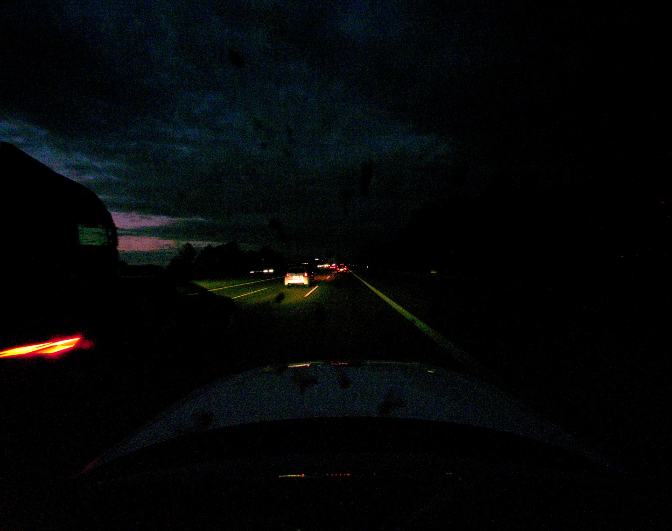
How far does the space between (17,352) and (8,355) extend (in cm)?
10

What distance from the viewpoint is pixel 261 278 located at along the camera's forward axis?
30.3 meters

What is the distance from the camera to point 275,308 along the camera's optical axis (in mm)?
9268

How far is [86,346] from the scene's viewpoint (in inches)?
92.8

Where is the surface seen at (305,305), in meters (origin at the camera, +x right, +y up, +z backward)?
(-1.37, -1.58, -9.77)

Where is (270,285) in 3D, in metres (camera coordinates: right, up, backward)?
(-5.89, -1.77, -21.09)

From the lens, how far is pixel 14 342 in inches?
76.9

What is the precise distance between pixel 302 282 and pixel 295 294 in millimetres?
2758

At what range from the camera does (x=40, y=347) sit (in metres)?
2.05

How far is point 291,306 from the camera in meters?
9.67

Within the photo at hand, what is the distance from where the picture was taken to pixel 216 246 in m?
67.4

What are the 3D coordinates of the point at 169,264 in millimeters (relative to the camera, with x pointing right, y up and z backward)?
(-33931, -144, -49866)

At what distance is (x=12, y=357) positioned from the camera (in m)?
1.85

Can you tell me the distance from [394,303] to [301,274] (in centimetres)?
827

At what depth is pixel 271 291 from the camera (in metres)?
15.7

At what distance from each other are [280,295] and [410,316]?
792 cm
